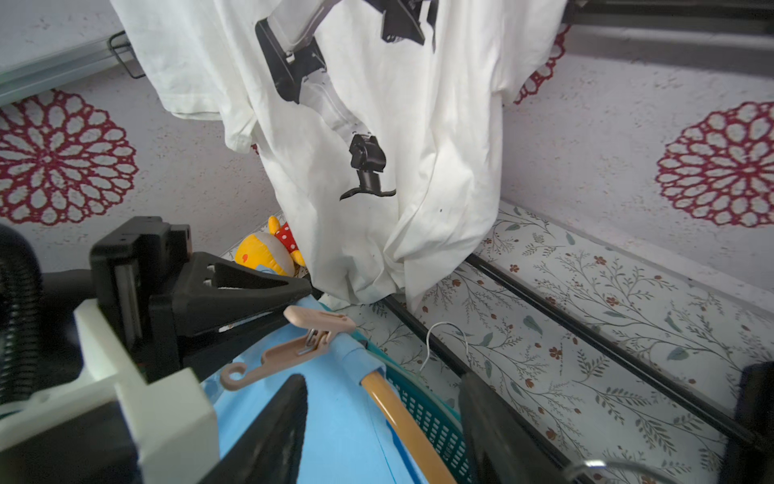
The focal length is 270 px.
Looking down the gripper's axis, how far ahead of the tips is the teal basket seen at [436, 419], in metres? Number only.
0.116
What planar move lines the claw up with the teal basket seen at [436, 419], no forward motion, in metres? Number only. Use signs: + is left and up.
[-0.055, -0.205]
What is the lateral distance, with direction, from the gripper tips to the clothespin seen at [323, 323], in metres? Number only. Positive means left.
0.036
Forward distance along the approach axis, fingertips to the clothespin seen at [323, 323], in metres? Number only.
0.056
